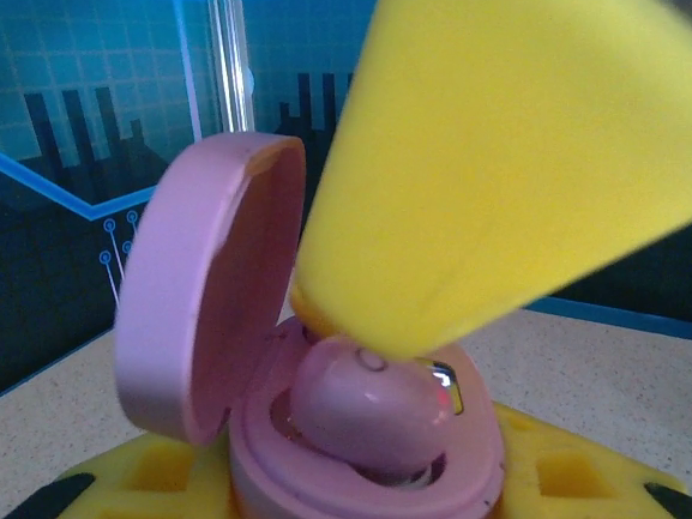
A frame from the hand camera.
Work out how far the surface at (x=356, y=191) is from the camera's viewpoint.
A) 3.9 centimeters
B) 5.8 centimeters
A)
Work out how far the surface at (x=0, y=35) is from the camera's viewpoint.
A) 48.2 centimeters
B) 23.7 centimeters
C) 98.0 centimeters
A)
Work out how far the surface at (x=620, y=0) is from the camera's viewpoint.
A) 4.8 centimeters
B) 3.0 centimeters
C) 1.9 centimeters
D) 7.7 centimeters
B)
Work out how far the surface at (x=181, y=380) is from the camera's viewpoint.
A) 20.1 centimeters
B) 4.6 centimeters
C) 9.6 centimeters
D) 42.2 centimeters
B)
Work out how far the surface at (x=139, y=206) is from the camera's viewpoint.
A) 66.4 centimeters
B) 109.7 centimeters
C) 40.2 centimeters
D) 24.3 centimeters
A)
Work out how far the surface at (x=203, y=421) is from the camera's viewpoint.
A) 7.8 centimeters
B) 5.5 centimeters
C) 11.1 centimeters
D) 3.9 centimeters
B)
